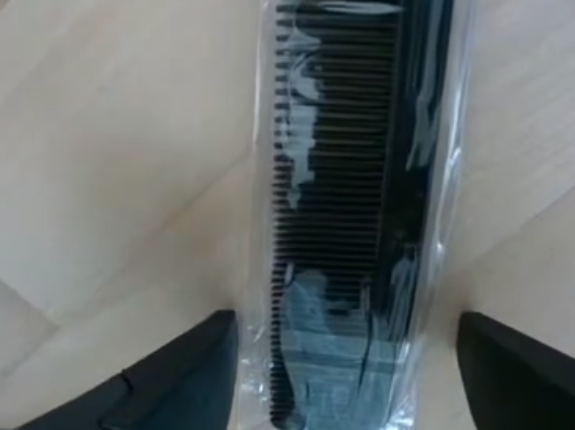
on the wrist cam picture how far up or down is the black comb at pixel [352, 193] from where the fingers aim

3.4 cm up

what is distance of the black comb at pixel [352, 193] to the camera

approximately 8.8 cm

